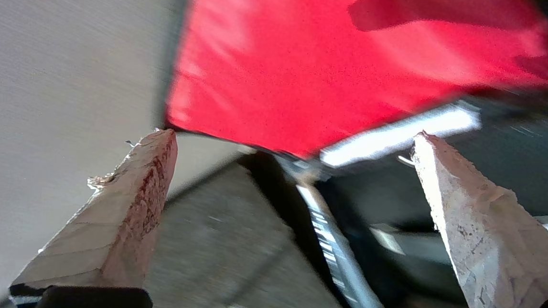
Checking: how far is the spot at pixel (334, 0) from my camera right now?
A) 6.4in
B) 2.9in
A
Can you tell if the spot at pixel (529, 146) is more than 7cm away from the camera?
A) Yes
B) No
A
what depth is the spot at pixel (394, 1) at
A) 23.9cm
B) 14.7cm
B
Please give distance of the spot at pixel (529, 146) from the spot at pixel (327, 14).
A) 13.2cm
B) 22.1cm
A
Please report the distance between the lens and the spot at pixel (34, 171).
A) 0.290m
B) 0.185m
A
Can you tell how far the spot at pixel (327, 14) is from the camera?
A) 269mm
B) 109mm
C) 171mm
C
